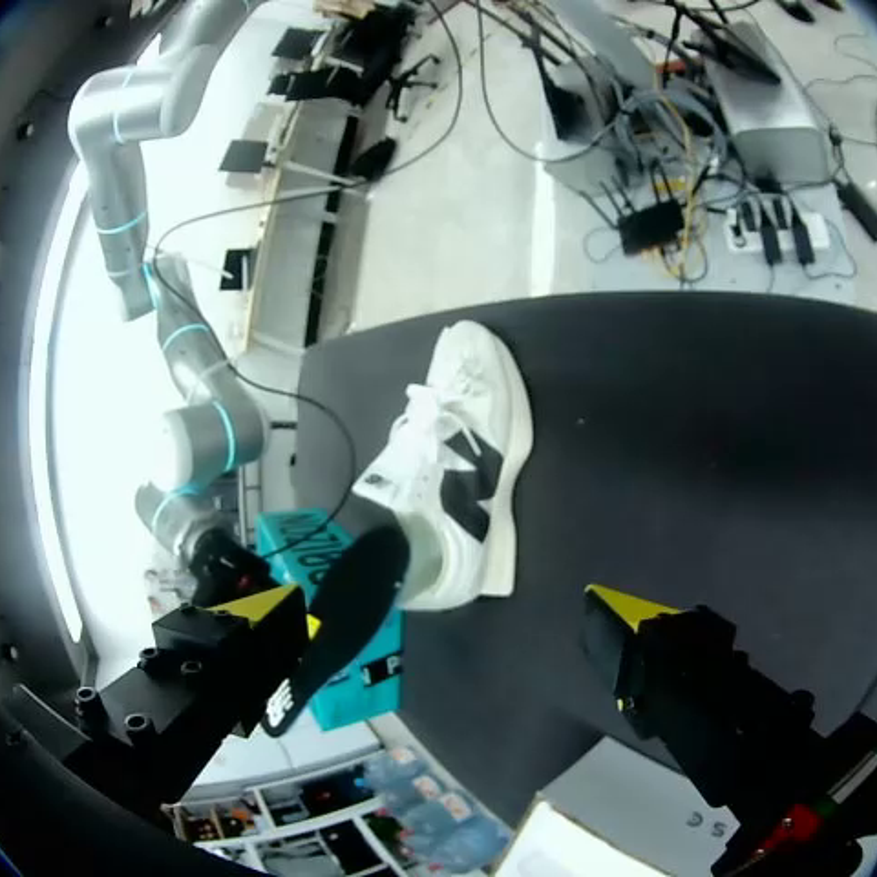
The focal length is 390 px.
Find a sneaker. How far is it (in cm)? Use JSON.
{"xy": [455, 459], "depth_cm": 34.7}
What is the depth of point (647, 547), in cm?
26.6
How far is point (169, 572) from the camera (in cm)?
266.7
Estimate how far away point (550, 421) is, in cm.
34.5
